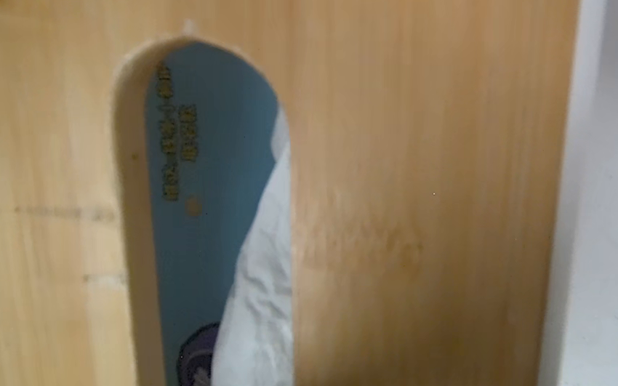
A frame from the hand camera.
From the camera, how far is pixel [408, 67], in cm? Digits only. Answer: 7.1
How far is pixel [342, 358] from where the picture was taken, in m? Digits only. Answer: 0.085
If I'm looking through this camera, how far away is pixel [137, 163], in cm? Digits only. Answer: 9.6
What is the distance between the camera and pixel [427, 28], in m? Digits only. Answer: 0.068
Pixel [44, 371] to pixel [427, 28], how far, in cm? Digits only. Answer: 9.4
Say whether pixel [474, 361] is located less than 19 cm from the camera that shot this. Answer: yes
